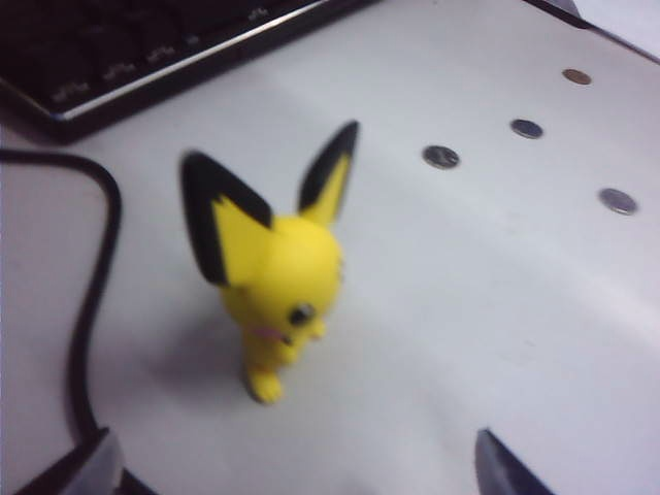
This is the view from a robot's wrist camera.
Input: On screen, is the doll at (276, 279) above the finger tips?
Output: Yes
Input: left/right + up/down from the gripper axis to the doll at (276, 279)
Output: Left 0.2 inches and up 0.9 inches
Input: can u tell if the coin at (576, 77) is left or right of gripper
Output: Right
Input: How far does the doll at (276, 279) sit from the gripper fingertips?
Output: Approx. 1.3 inches
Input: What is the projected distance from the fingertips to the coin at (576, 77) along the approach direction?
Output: Approx. 11.3 inches
